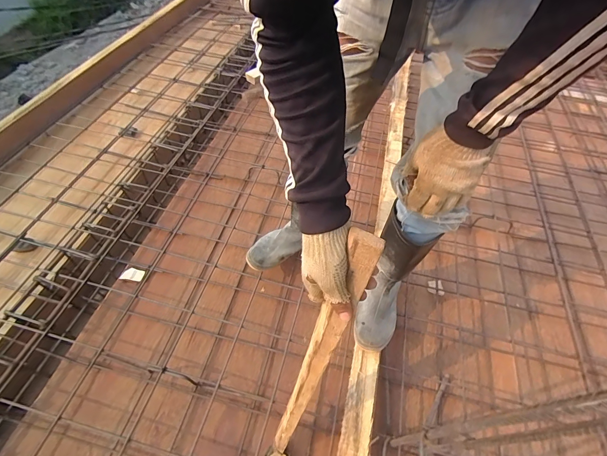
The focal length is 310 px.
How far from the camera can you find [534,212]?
1254mm

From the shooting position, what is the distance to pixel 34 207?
1.120 m

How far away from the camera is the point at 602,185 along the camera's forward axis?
1383 millimetres

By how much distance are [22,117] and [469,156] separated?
5.048 feet

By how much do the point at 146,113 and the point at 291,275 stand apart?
3.524 feet

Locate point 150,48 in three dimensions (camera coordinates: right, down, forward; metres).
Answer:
(-0.905, -1.064, 1.839)

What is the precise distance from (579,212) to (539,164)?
0.308 m

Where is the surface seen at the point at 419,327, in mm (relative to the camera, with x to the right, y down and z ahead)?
(357, 306, 961)

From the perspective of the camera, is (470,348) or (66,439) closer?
(66,439)

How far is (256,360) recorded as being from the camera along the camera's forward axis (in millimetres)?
884

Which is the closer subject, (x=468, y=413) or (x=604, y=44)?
(x=604, y=44)

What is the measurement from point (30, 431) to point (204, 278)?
53.5 centimetres

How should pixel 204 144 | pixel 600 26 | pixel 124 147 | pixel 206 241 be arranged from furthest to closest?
pixel 204 144, pixel 124 147, pixel 206 241, pixel 600 26

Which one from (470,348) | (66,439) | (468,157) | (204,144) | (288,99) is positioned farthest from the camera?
(204,144)

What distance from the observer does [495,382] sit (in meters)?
0.896

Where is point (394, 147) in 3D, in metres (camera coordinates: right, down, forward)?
(0.388, -0.343, 1.324)

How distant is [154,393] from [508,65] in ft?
3.218

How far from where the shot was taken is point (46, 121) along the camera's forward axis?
128.4 centimetres

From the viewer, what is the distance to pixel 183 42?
6.386 feet

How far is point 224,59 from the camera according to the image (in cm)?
180.6

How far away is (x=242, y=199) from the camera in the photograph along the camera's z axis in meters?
1.223

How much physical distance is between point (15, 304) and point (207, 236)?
0.555m

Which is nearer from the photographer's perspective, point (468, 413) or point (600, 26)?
point (600, 26)
